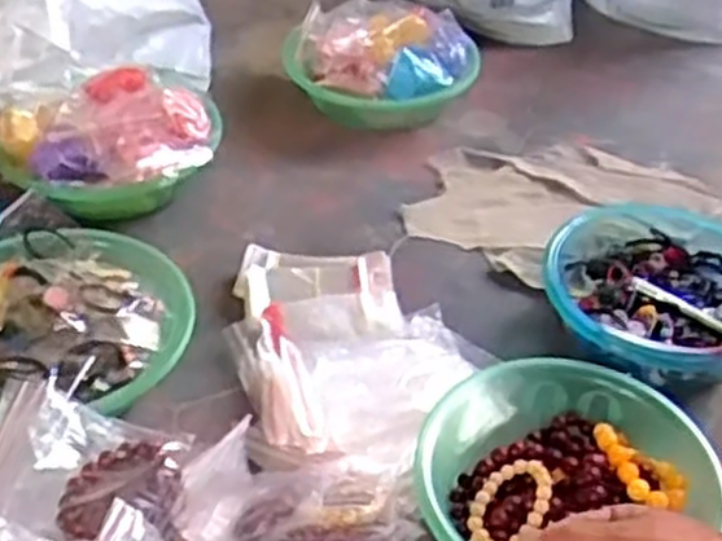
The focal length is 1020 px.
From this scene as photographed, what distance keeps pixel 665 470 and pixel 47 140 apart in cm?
70.9

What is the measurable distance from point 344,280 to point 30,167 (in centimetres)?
35.0

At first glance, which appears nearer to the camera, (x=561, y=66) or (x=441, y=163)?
(x=441, y=163)

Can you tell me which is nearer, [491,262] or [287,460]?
[287,460]

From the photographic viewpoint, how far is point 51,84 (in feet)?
3.807

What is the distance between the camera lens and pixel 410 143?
125.8 cm

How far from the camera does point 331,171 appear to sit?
1205 mm

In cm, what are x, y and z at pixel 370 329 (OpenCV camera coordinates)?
(0.9, 5.6, 96.9)

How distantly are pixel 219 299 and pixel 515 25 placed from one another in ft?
2.190

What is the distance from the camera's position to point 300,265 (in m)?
1.029

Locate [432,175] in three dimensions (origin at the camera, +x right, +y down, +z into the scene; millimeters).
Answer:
(85, -113, 1202)

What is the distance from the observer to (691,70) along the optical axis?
142.7 centimetres

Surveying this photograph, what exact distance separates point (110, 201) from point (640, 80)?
0.747 meters

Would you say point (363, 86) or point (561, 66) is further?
point (561, 66)

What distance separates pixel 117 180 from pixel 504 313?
421mm

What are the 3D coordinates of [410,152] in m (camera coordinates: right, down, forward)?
(0.060, -0.145, 1.239)

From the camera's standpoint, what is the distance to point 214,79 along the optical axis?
135.6 centimetres

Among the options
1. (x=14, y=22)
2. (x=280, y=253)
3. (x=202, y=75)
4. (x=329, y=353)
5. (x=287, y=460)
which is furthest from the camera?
(x=202, y=75)

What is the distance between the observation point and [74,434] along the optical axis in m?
0.800

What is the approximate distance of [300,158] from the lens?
121.7 centimetres

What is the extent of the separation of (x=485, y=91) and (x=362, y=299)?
470 mm

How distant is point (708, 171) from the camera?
4.075 feet

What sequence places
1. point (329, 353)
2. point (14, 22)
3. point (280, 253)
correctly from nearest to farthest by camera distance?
point (329, 353) → point (280, 253) → point (14, 22)
